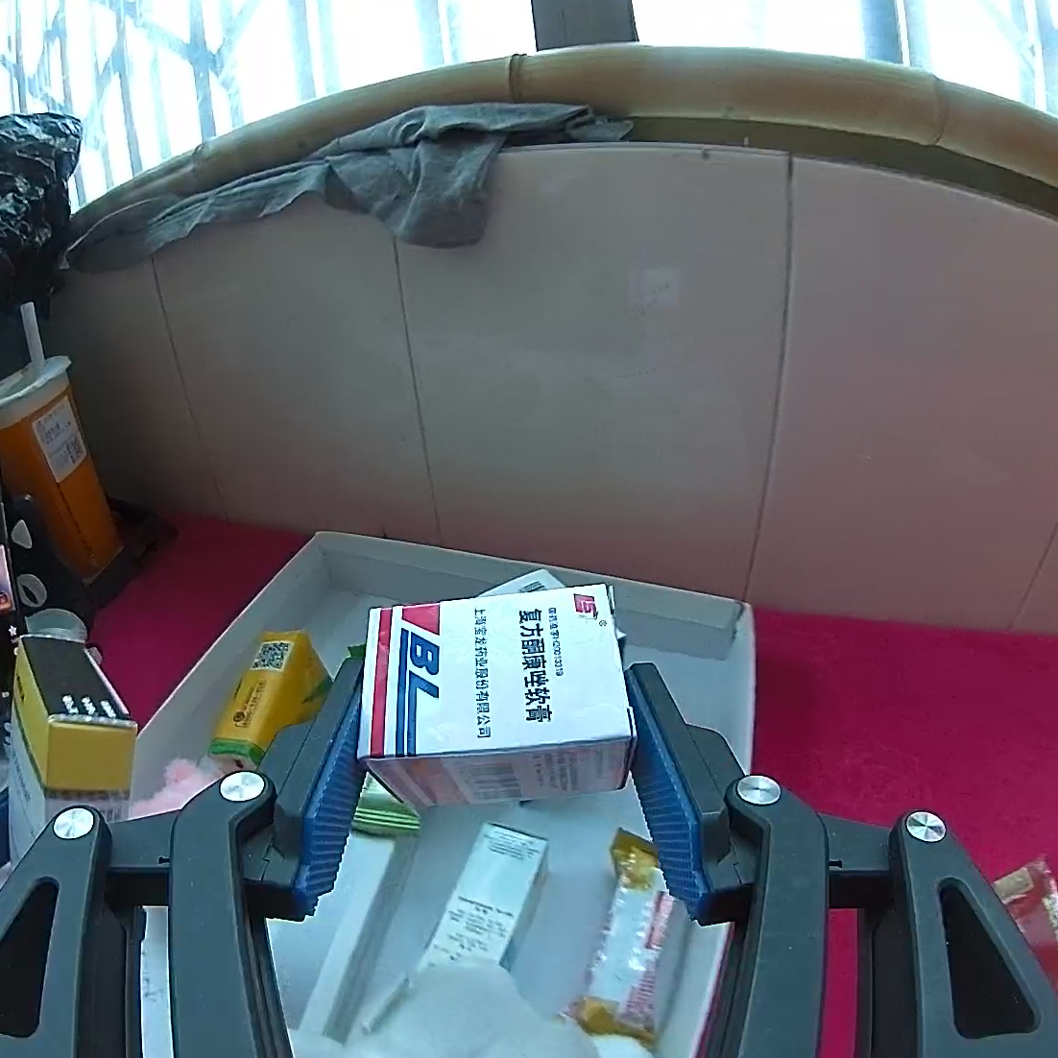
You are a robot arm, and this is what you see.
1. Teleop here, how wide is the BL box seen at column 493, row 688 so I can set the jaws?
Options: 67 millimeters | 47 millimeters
47 millimeters
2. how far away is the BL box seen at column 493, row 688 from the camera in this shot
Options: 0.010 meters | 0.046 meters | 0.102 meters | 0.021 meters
0.102 meters
